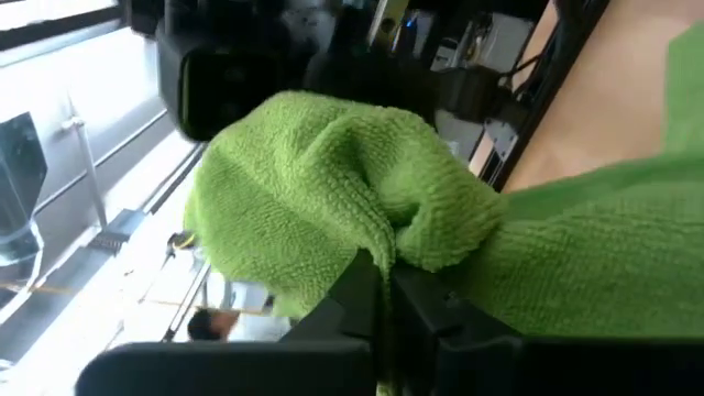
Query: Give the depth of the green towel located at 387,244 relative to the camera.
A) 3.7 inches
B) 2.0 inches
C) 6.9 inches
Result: A
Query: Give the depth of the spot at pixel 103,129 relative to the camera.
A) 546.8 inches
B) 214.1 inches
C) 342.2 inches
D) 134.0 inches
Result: D
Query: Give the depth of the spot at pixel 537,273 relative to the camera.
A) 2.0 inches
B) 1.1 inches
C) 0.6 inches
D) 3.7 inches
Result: D
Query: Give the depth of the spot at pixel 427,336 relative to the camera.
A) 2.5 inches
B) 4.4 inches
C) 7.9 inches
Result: A
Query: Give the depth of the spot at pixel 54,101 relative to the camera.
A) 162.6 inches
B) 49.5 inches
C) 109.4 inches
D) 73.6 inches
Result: C
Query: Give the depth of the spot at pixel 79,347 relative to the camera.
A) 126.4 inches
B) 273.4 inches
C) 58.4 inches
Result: A
